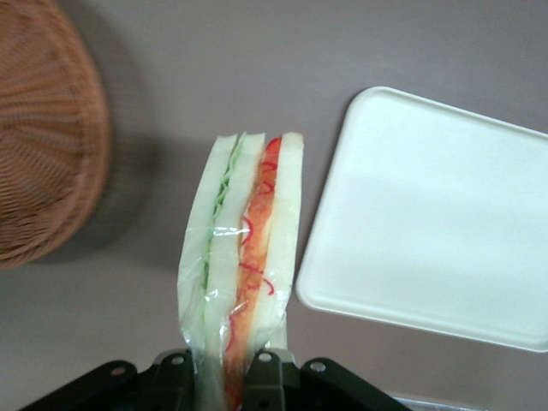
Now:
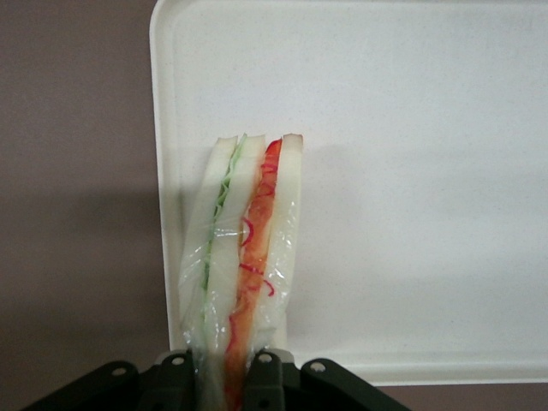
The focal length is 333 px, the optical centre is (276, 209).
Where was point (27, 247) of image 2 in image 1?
hidden
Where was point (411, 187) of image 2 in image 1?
[453, 222]
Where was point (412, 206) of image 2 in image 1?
[450, 232]
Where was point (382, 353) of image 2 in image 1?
[407, 309]
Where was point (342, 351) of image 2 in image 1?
[386, 303]
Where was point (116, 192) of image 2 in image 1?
hidden
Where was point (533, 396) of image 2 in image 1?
[477, 349]
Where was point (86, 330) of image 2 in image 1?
hidden
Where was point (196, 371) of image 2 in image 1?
on the gripper
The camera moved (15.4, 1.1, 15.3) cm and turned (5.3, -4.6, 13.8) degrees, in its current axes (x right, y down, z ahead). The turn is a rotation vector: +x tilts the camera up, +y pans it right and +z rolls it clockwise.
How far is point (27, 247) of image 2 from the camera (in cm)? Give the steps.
Match in image 1: hidden, so can't triangulate
Estimated depth ≈ 22.8 cm
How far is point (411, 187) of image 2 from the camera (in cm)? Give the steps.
Match in image 1: (453, 222)
Lens distortion: small
Without the rotation = (453, 222) rotated by (-5.3, 4.6, -13.8) degrees = (491, 206)
Shift in x = 491 − 411 = 80 px
Pixels from centre = 491 − 276 = 215 px
Depth = (focal length × move right − pixels from centre × move ahead) / shift = (333 × 15.4 − 215 × 15.3) / 80 = (5128.2 − 3289.5) / 80 = 1838.7 / 80 = 23.0 cm
